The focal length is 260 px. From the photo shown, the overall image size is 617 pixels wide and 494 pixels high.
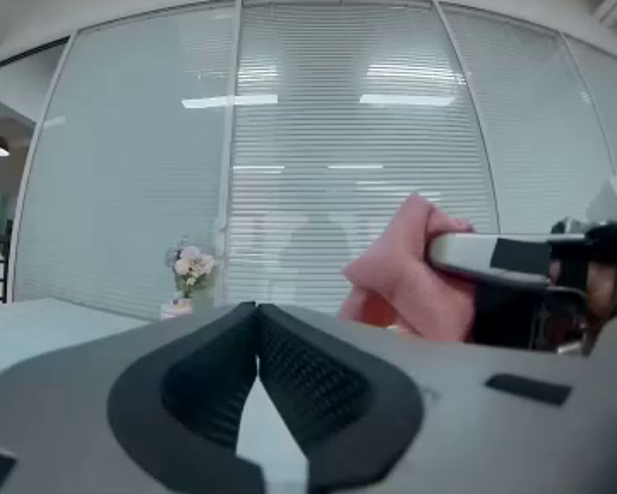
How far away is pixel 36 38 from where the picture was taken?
2.588 feet

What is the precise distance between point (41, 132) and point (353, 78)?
1.679 meters

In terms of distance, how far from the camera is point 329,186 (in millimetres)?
968

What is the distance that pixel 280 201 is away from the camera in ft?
3.122

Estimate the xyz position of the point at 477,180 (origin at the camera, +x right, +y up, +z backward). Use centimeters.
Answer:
(72.0, 23.9, -100.8)

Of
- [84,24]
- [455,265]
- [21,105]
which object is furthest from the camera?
[21,105]

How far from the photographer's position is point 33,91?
3.437ft

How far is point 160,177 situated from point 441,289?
1.052 m

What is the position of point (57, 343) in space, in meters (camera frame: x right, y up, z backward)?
(-0.649, -0.316, -0.514)

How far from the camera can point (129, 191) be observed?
898mm

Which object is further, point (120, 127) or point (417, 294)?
point (120, 127)

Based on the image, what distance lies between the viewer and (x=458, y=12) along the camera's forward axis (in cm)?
100.8

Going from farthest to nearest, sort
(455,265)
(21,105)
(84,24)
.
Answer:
(21,105), (84,24), (455,265)

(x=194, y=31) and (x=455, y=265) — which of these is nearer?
(x=455, y=265)

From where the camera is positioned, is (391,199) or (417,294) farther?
(391,199)

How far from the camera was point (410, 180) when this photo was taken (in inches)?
39.06

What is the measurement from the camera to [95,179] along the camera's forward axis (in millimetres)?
884

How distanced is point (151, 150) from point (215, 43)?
617mm

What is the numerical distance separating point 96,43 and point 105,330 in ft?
5.091

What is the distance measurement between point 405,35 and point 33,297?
2285mm

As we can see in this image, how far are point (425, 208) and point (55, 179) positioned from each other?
4.893 feet

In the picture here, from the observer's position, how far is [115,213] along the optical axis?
896 mm

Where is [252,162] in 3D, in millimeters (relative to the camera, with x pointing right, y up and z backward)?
(-211, 324, -942)
